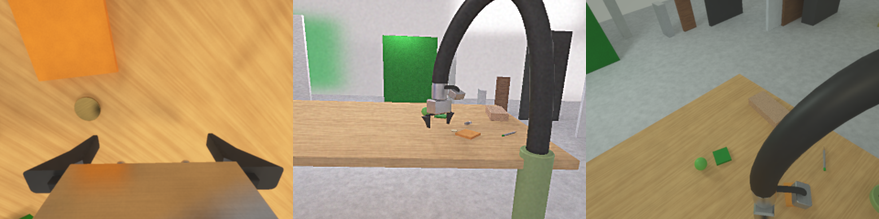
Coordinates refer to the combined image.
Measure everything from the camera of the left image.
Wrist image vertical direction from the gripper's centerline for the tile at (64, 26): Up
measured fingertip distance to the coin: 69 millimetres
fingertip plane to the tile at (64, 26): 19 millimetres
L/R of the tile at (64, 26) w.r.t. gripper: Left
